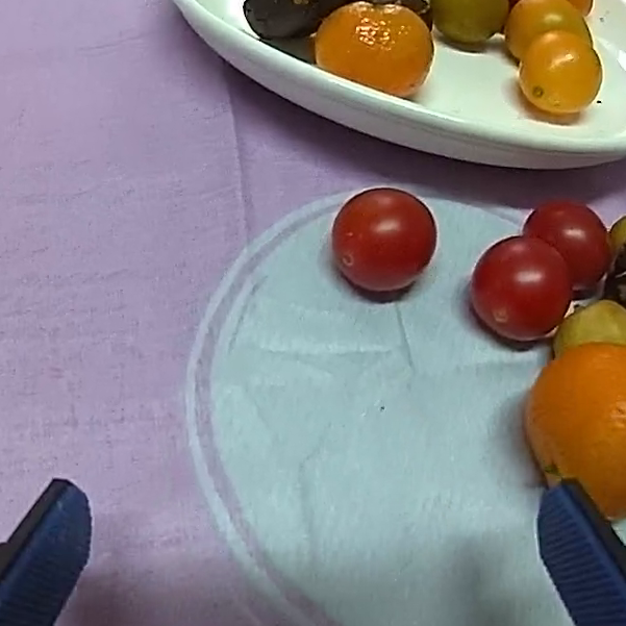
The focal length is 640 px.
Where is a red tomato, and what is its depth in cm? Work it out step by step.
Location: (383, 234)
Endpoints: (331, 240), (435, 240)
Size in pixels = 435 - 331 = 104 px
True size ≈ 2.9 cm
Depth = focal length · true size / size in pixels = 640 · 2.9 / 104 = 17.8 cm
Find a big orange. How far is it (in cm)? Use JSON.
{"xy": [377, 47], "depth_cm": 21.0}
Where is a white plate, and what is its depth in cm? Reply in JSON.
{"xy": [442, 118], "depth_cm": 18.4}
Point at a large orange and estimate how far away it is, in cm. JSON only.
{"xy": [603, 414], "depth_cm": 13.3}
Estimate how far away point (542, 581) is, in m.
0.139
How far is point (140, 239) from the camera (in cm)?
18.5
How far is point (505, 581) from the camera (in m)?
0.139
